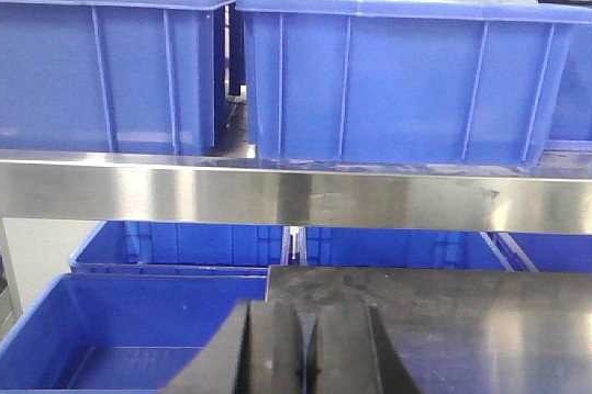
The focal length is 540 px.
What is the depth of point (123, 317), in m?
1.038
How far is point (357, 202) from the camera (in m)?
0.534
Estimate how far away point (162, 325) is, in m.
1.045
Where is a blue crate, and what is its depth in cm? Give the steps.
Pixel: (461, 92)
Edges: (247, 73), (559, 84)
Size in pixels = √((559 - 247)² + (84 - 73)²) = 312 px
Actual size ≈ 32.3 cm
Depth = focal length × actual size / size in pixels = 540 × 32.3 / 312 = 55.9 cm
